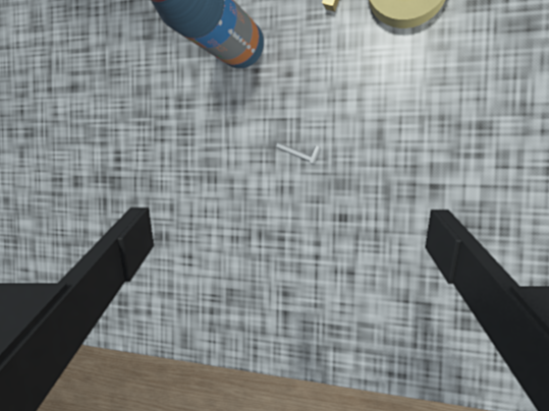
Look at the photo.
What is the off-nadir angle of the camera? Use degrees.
18 deg.
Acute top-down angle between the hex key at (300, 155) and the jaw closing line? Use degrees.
22 deg.
